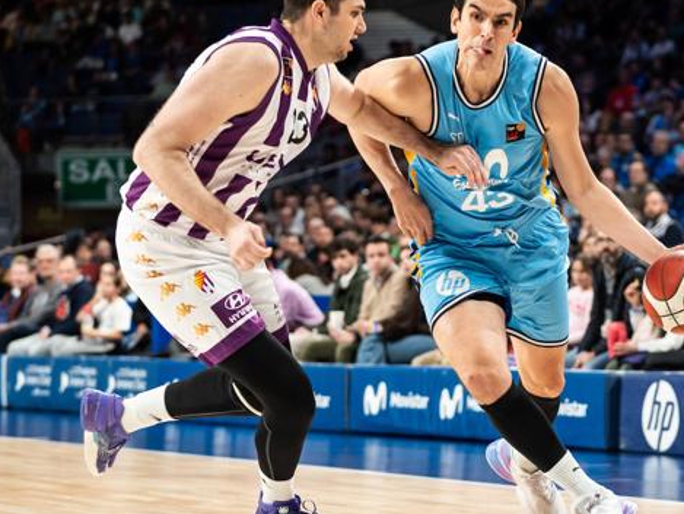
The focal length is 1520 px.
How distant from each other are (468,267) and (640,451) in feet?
14.8

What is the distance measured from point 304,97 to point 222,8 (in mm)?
23421

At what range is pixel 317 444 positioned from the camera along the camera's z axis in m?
10.2

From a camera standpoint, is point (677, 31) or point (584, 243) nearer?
point (584, 243)

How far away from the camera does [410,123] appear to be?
5568 millimetres

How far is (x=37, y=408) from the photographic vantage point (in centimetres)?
1443

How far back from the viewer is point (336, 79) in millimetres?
5217

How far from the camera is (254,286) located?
201 inches

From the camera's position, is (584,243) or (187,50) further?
(187,50)

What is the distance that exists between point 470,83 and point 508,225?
0.52 m

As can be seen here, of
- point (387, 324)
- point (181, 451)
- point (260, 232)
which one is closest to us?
point (260, 232)

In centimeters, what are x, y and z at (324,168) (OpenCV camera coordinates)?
(-22, -112, 1942)

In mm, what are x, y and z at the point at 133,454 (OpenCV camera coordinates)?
(-1239, 1174, 9082)

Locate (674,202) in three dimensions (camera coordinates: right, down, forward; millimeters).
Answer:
(3115, -512, 14231)

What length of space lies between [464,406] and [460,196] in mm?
5166

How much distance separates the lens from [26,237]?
79.4 feet

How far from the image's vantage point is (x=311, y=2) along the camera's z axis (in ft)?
15.6

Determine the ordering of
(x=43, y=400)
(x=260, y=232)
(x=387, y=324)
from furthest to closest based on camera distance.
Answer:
(x=43, y=400) > (x=387, y=324) > (x=260, y=232)

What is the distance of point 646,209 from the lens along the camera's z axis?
11456 mm

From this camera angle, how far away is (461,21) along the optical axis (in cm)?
536

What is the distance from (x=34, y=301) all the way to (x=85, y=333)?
1.55 meters

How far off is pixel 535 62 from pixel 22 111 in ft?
67.3

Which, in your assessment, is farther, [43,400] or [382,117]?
[43,400]
